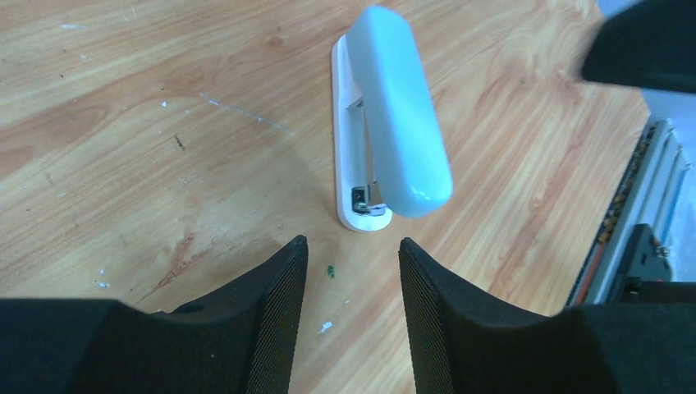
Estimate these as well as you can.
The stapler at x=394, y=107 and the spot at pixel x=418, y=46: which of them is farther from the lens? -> spot at pixel x=418, y=46
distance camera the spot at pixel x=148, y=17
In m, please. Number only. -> 0.147
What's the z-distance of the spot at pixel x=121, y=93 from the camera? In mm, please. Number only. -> 137
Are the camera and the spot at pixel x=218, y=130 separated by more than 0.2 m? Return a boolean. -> False
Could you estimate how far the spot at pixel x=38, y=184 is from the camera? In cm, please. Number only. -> 11.9
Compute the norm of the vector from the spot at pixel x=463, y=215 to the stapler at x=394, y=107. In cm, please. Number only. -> 10.9
